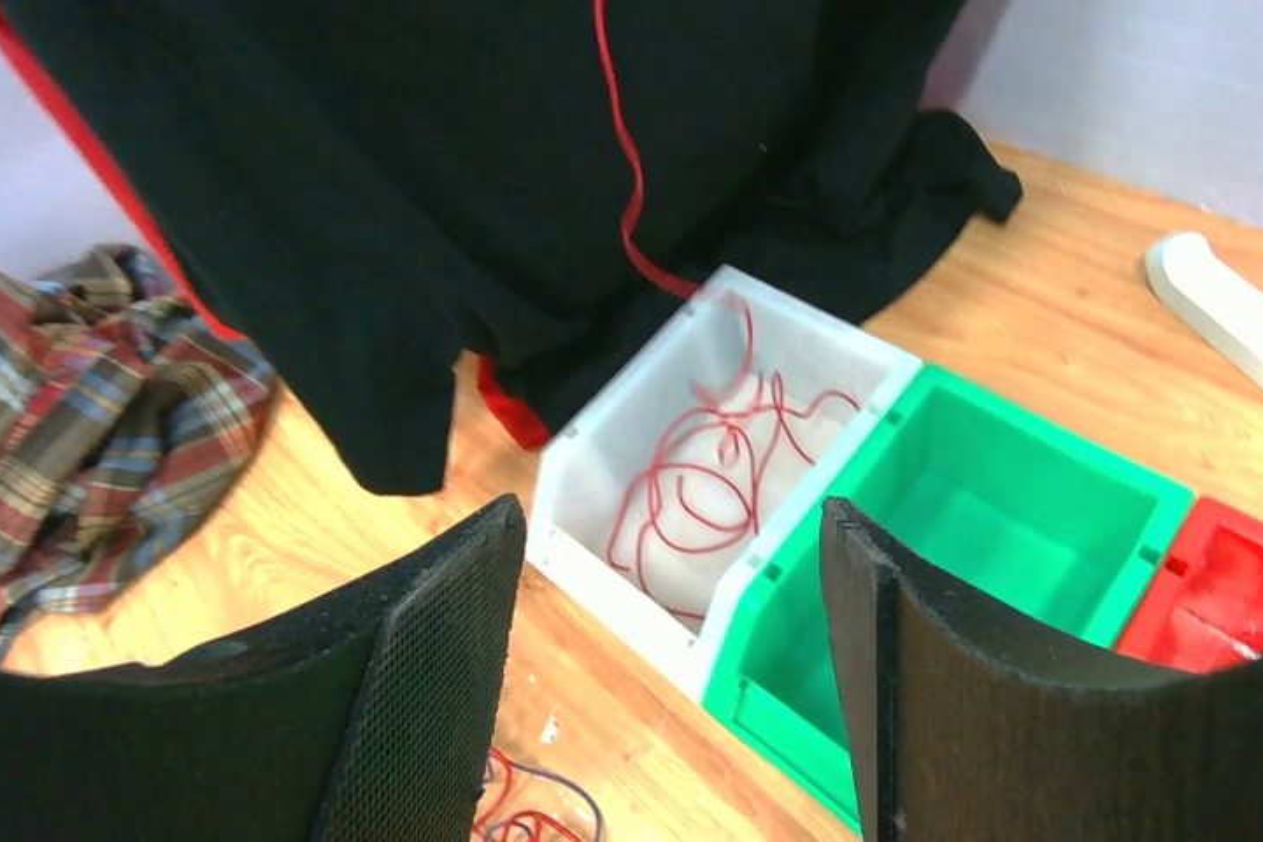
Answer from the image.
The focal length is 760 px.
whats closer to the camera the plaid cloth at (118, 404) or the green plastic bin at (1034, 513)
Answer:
the green plastic bin
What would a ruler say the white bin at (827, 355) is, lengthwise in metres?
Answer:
0.183 m
